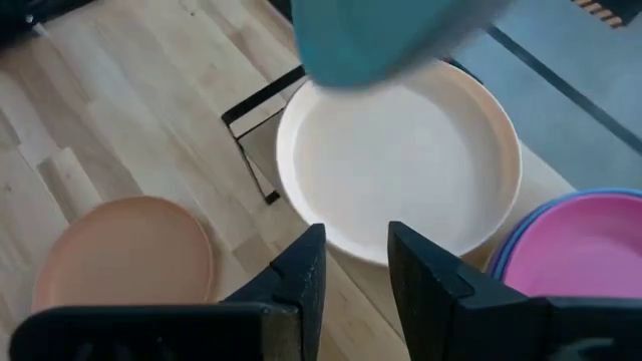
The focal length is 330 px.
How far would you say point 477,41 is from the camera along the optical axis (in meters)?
1.665

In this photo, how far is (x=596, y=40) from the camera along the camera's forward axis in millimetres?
1711

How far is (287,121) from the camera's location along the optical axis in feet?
0.866

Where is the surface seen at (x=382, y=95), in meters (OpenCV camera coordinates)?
(0.052, -0.079, 0.301)

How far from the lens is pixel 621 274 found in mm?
222

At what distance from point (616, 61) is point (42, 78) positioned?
2.304 metres

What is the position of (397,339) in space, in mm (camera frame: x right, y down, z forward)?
(79, 177, 363)

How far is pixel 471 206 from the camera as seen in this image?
265 millimetres

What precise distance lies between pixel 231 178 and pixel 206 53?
0.694 ft

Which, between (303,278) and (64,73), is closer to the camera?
(303,278)

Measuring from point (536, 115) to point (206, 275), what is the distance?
1.660 meters

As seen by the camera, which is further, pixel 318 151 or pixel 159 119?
pixel 159 119

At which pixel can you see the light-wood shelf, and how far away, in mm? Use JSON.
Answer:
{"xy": [551, 175], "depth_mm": 278}

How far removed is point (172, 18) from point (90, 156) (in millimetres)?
252

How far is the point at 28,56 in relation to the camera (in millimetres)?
471

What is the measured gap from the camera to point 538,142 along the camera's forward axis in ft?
4.807

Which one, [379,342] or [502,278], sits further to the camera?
[379,342]

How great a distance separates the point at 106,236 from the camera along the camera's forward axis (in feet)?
1.267
